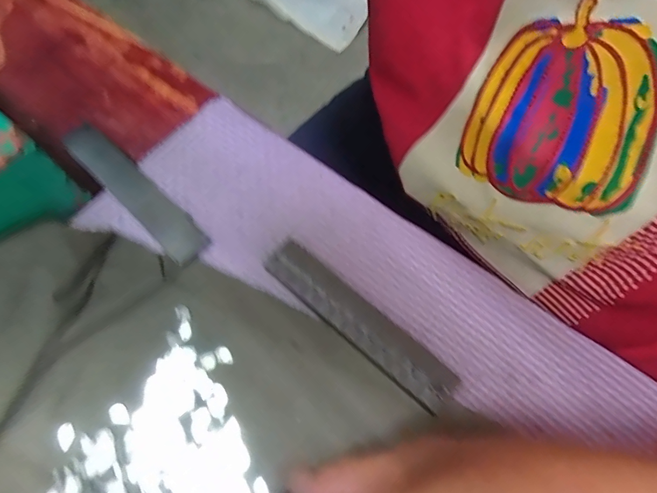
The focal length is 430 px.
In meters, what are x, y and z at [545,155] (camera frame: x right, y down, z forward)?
(0.106, -0.044, 0.210)

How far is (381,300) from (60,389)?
14.0cm

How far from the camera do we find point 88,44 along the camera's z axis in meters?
0.263

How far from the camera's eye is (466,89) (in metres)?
0.236

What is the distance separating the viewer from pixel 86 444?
17.2 centimetres

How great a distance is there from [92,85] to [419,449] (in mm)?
257

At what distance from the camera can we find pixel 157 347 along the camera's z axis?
187 millimetres

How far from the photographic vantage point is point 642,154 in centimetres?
17.7

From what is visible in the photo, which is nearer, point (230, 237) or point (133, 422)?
point (133, 422)

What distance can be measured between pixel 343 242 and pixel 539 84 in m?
0.120

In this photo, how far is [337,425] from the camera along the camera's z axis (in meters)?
0.178

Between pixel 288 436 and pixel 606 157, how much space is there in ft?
0.593

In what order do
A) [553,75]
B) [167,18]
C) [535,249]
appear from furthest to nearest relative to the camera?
[167,18] > [535,249] > [553,75]

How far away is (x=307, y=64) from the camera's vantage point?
1187mm

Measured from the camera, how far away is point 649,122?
0.173 meters

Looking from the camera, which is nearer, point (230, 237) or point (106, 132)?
point (230, 237)

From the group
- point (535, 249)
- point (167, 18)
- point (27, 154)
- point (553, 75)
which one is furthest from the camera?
point (167, 18)

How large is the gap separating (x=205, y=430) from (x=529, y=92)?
21.3cm

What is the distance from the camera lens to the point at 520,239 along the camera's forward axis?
0.234 meters

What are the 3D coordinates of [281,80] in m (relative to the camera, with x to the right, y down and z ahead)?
(-0.127, -0.447, 1.161)

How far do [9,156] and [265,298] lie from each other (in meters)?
0.116

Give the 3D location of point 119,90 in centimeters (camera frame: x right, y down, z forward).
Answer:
(-12.2, -9.1, 25.2)

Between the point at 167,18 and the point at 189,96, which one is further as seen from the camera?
the point at 167,18
